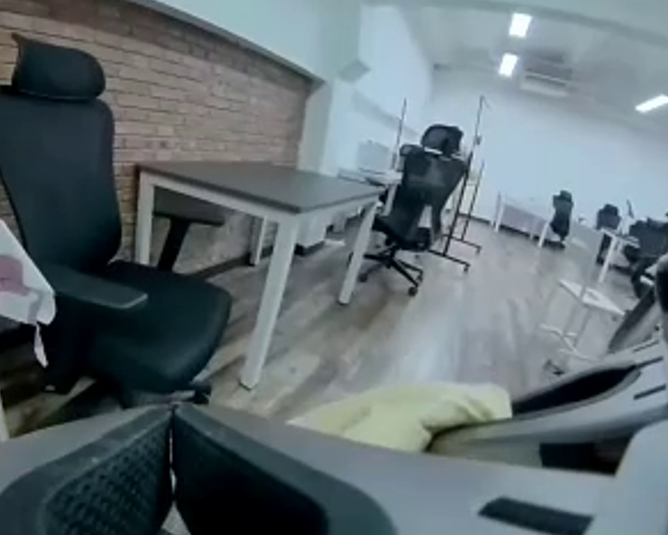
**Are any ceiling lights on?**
Yes, several ceiling lights are on.

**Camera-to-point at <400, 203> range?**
About 2.7 m.

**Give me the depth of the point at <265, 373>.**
About 1.4 m.

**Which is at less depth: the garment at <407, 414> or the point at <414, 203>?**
The garment at <407, 414>.

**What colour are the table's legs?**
The table's legs are white.

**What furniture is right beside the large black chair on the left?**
A dark-topped table

